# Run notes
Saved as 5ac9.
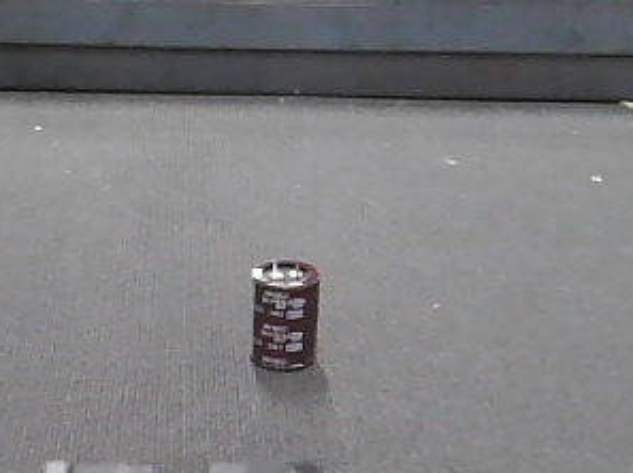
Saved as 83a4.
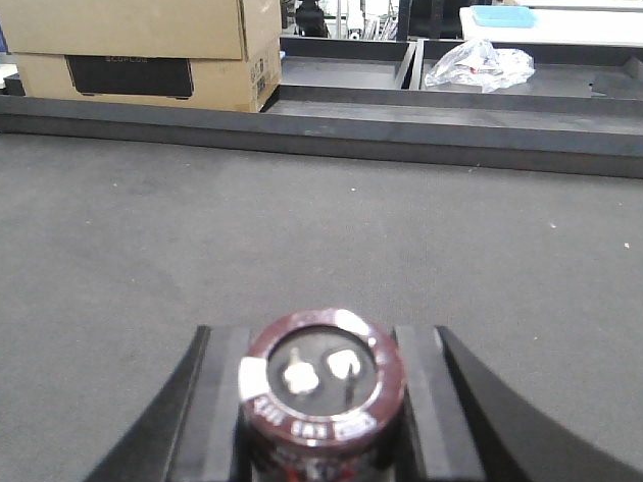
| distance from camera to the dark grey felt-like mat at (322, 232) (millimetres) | 739 |
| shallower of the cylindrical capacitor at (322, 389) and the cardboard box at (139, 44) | cylindrical capacitor |
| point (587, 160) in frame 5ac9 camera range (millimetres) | 775 |
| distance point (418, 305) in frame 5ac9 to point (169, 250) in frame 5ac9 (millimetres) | 142 |
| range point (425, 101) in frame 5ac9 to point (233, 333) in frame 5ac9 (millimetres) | 463 |
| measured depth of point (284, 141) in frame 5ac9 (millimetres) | 780 |
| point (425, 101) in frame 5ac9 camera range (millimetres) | 907 |
